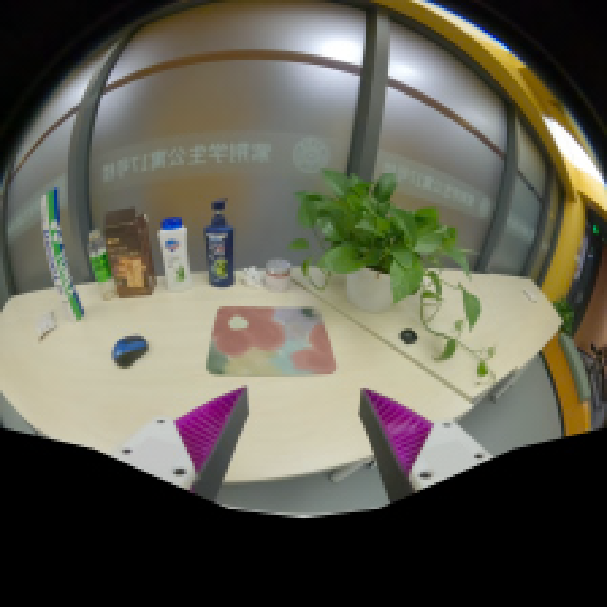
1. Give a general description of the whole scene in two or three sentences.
A pale work surface stands in front of frosted glass panels, with bottles, boxes and a potted trailing plant along the back. A computer mouse and a mat lie nearer the front. Two gripper fingers with purple ribbed inserts reach in from the bottom of the view.
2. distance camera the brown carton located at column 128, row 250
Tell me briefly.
The camera is 47.4 centimeters from the brown carton located at column 128, row 250.
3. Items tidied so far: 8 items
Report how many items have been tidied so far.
8 items
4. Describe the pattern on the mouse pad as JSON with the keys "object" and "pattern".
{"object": "mouse pad", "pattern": "large soft flower shapes"}
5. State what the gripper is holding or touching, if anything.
Nothing; the jaws are empty.
